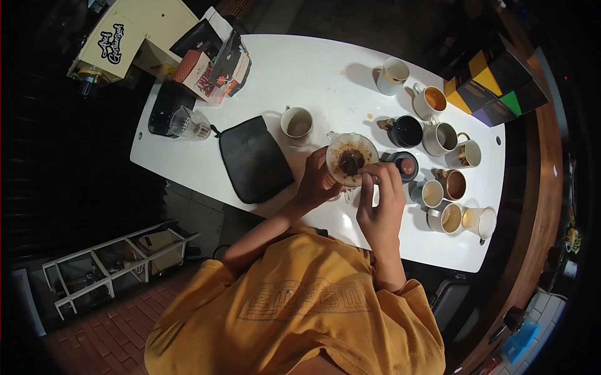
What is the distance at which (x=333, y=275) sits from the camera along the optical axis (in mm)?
299

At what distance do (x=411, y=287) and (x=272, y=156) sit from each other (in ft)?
1.521

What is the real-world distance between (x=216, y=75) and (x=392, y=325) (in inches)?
24.58

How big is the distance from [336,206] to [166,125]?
612 millimetres

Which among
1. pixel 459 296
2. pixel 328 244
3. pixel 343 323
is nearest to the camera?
pixel 343 323

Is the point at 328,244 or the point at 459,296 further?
the point at 459,296

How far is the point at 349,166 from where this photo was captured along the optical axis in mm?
359

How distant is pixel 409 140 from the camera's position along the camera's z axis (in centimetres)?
41.6

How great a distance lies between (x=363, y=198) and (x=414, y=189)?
28.7 cm

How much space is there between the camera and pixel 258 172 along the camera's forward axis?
0.515 m

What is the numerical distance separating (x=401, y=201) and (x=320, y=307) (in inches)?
7.08

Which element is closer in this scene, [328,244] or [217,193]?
[328,244]

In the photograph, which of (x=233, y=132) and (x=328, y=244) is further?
(x=233, y=132)

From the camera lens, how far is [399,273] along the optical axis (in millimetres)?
304

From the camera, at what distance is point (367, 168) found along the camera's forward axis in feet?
0.832

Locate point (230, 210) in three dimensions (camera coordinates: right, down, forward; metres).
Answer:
(-0.525, 0.190, 1.507)

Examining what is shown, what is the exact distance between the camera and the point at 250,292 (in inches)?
9.64

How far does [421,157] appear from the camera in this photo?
46.3 centimetres

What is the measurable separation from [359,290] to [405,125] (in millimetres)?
403

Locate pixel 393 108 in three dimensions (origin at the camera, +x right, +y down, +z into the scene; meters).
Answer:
(0.279, -0.221, 0.459)

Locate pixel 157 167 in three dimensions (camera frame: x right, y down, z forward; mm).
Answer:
(-519, -75, 596)

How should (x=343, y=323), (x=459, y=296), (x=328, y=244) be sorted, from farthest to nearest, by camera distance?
(x=459, y=296)
(x=328, y=244)
(x=343, y=323)

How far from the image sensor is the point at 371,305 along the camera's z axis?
222mm
